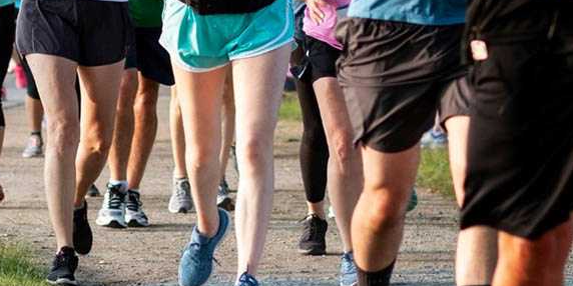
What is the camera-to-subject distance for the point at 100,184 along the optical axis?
20.5m

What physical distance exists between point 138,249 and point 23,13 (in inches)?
90.0

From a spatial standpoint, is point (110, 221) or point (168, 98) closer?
point (110, 221)

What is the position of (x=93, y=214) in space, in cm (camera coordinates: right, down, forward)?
(-110, 41, 1756)

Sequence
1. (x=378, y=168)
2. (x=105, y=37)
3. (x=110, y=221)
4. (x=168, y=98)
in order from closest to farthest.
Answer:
(x=378, y=168)
(x=105, y=37)
(x=110, y=221)
(x=168, y=98)

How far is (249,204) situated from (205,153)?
0.62 meters

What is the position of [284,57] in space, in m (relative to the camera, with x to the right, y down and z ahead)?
(-0.01, -0.32, 11.38)

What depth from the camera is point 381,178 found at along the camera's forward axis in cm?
886

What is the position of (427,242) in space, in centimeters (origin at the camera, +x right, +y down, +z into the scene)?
(70, 50, 1529)

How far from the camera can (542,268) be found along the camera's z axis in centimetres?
665

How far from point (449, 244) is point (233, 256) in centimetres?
136

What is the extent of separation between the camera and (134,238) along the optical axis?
1561 centimetres

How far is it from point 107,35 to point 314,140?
1.80 meters

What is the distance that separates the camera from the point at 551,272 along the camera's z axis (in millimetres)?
6706

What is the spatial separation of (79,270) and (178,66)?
7.55 ft

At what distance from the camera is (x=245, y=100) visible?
36.4 feet

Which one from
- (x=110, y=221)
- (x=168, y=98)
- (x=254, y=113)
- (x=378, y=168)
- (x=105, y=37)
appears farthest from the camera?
(x=168, y=98)

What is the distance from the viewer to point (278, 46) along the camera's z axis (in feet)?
37.1

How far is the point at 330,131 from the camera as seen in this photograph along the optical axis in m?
12.4

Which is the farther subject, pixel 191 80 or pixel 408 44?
pixel 191 80

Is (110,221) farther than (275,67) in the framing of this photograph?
Yes

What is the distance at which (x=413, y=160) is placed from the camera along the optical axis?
8911 mm

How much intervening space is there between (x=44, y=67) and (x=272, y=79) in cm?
175
